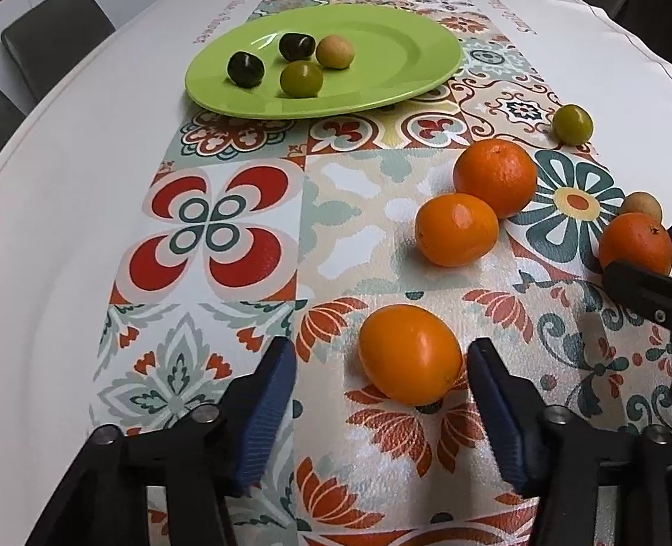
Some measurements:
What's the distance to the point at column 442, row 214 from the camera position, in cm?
Estimated at 13.6 cm.
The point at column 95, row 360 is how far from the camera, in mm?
The point at column 95, row 360 sits about 144 mm away.
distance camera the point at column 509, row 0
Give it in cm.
The camera is 38.0 cm from the point at column 509, row 0.
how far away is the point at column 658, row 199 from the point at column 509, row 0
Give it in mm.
They're about 420 mm apart.
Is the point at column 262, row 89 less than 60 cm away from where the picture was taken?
Yes
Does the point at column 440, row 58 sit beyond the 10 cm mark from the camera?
Yes
